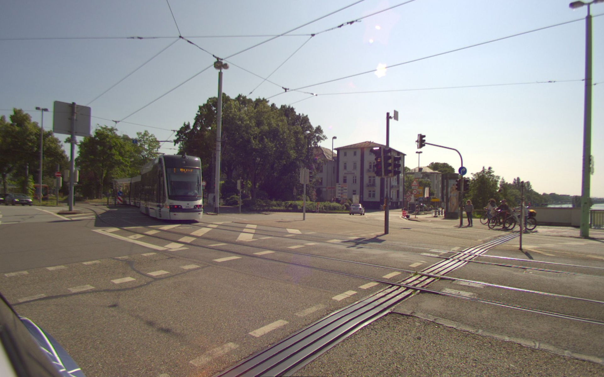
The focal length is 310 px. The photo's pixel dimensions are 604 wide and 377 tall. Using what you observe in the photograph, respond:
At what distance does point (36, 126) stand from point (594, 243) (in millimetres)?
62612

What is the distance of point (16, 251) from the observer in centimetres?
849

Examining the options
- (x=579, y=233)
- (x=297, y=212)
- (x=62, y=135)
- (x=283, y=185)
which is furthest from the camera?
(x=283, y=185)

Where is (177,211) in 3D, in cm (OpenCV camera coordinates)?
(-588, 115, 1542)

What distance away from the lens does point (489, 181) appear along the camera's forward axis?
155ft

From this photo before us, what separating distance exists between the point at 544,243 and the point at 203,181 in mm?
15168

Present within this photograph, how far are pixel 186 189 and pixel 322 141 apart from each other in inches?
1920

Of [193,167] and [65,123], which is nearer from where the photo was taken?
[193,167]

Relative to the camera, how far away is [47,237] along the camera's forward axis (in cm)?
1173

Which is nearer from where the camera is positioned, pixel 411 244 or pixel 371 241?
pixel 411 244

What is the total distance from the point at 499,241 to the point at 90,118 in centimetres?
2823

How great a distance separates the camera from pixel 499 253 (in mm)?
8326

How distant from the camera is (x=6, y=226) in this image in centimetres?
1585

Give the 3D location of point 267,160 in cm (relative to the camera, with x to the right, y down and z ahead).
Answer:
(-323, -288, 3456)

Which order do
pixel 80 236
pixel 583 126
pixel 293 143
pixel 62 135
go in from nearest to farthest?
1. pixel 80 236
2. pixel 583 126
3. pixel 62 135
4. pixel 293 143

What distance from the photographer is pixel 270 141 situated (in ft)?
122

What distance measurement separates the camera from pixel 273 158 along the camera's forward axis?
114 ft

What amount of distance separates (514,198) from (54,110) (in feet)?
183

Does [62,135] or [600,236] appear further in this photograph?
[62,135]

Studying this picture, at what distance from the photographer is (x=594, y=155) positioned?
14.1m

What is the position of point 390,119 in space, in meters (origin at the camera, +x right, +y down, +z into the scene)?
(3.77, -2.67, 12.75)

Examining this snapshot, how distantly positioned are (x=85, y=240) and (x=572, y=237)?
19983mm

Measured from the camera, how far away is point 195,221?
15.6m
